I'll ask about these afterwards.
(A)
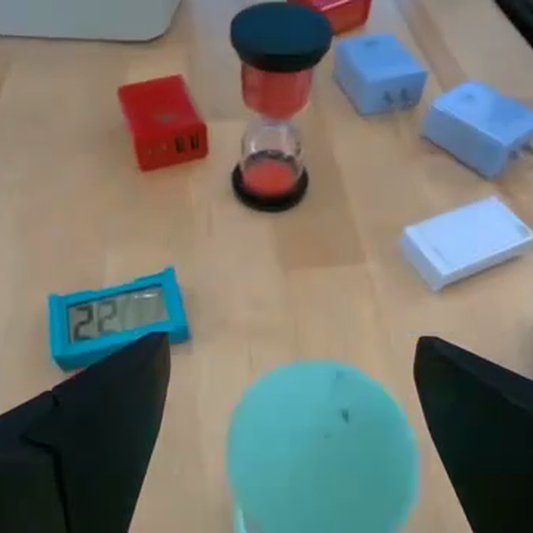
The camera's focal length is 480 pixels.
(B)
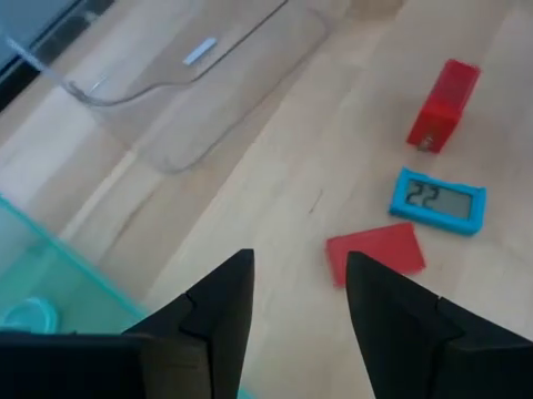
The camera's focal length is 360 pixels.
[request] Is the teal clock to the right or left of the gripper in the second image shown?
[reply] right
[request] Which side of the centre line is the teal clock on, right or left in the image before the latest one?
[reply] left
